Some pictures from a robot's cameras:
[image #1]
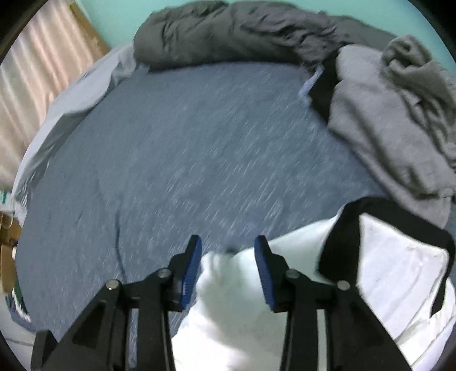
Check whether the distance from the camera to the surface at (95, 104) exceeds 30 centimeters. yes
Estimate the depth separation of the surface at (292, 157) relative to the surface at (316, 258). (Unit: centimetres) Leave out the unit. 6.1
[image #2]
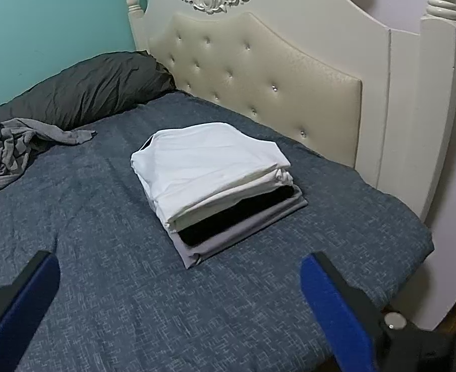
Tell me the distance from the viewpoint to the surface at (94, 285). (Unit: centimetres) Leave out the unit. 51.2
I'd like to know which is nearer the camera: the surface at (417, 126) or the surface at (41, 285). surface at (41, 285)
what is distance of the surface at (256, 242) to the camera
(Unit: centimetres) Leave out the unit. 54.3
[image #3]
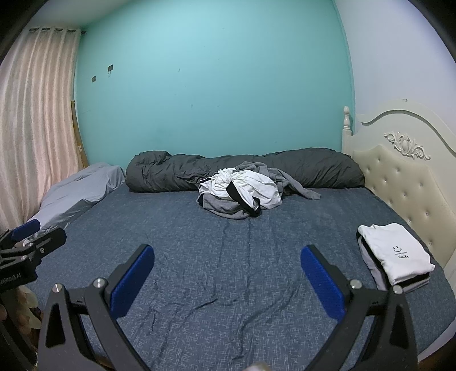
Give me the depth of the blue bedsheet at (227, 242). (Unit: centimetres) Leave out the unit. 70.5
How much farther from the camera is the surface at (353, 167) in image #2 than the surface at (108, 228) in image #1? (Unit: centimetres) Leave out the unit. 45.0
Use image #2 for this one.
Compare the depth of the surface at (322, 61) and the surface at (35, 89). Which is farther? surface at (35, 89)
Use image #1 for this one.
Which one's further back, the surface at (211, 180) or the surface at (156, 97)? surface at (156, 97)
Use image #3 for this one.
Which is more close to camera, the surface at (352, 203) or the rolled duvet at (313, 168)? surface at (352, 203)
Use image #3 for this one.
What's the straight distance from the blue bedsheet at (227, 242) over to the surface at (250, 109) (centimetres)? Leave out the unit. 104.6
